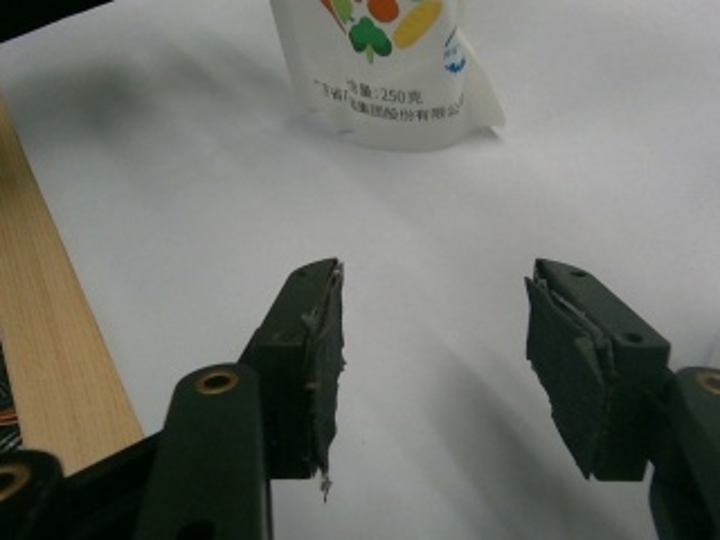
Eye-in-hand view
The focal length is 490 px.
(1) From this vantage point, how far off is pixel (91, 284)? Tell me briefly.
Solution: The camera is 18.7 cm from pixel (91, 284).
(2) How much extra depth does pixel (66, 39) have over the pouch at (392, 77)? Tell me briefly.
Solution: Roughly 15.3 cm farther from the camera.
(3) Does pixel (322, 154) sit beyond the 11 cm mark from the camera? Yes or no?
Solution: yes
(4) How far does pixel (631, 147) lie from the point of view of this shot? Tell me briefly.
Solution: I'd estimate 17.9 cm.
